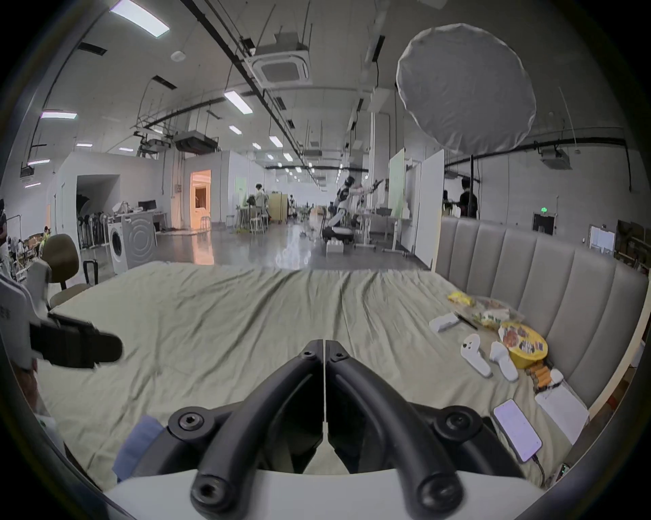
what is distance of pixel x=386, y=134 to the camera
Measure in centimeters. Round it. about 513 centimeters
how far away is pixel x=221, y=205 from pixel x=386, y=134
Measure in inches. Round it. about 247 inches
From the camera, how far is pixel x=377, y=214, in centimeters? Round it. about 388 centimeters
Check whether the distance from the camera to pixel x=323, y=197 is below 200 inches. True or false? false
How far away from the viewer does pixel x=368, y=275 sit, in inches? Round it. about 39 inches
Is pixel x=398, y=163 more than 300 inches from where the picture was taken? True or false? false
